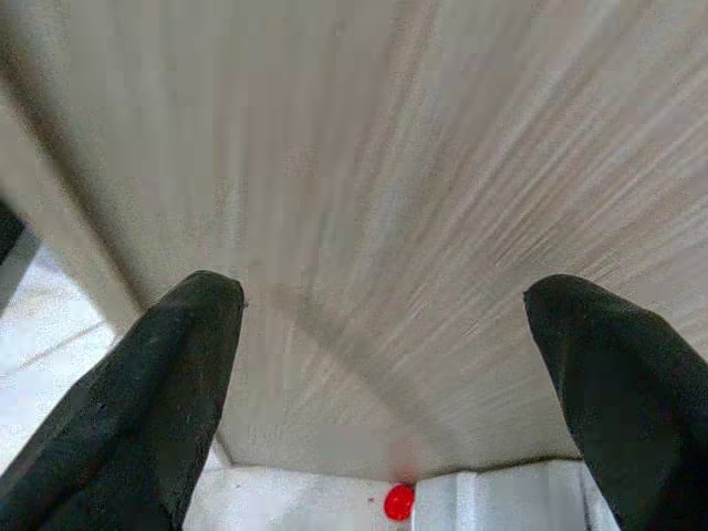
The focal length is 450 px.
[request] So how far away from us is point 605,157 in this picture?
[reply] Approx. 89 millimeters.
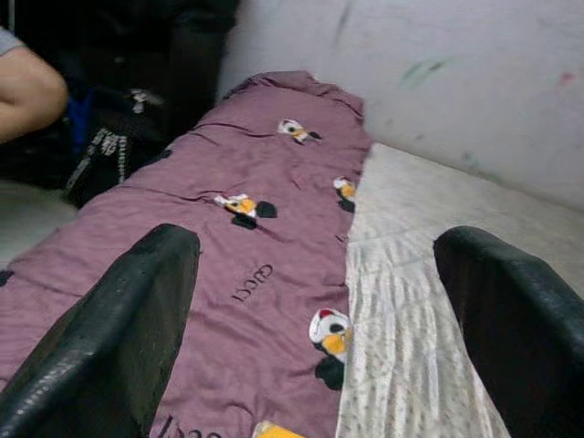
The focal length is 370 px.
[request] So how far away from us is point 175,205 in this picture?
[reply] Approx. 713 millimeters.
